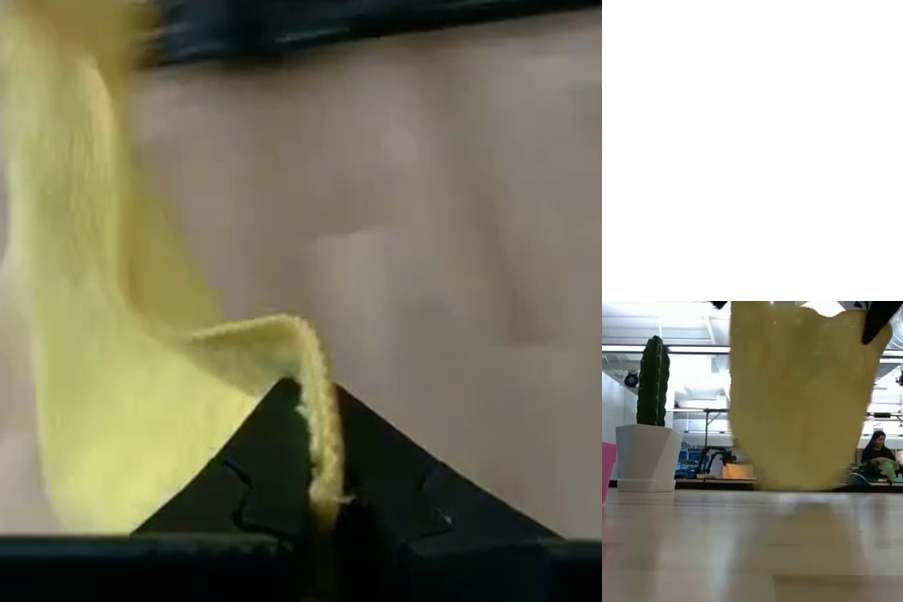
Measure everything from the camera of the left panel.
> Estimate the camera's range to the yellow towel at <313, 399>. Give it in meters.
About 0.096 meters from the camera.
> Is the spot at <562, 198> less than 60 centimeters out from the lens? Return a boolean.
True
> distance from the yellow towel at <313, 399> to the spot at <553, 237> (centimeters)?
Around 38.3 centimeters, point to point.
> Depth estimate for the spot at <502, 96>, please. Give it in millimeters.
Roughly 501 millimeters from the viewpoint.
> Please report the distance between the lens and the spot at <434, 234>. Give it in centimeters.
Approximately 44.4 centimeters.
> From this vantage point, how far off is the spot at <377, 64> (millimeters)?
The camera is 530 millimeters from the spot at <377, 64>.
